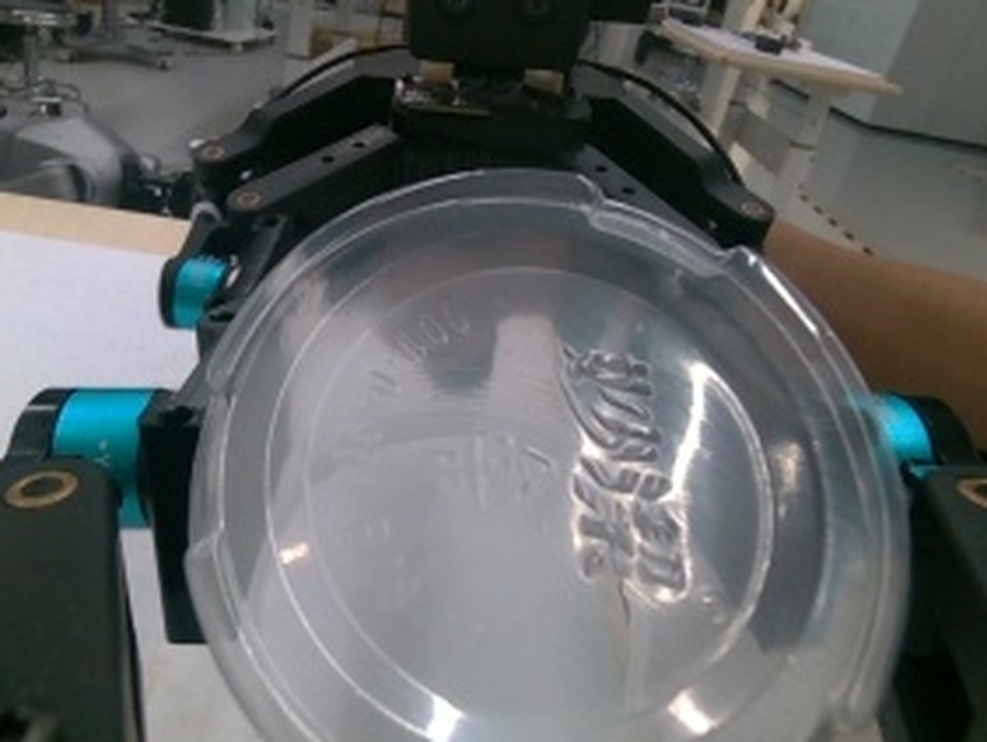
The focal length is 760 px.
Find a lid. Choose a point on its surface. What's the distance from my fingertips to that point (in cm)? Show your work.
Where the fingertips would meet: pixel (467, 396), depth: about 11.4 cm
Lid: pixel (547, 551), depth: about 7.1 cm
Forward = object depth - fingertip depth = 7.1 - 11.4 = -4.3 cm
Right of the fingertips: about 0.4 cm
Down from the fingertips: about 1.2 cm
Distance = sqrt(forward^2 + right^2 + down^2) = sqrt((-4.3)^2 + 0.4^2 + 1.2^2) = 4.5 cm
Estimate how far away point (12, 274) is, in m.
0.480
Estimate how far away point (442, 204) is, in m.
0.081
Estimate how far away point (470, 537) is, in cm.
7.2
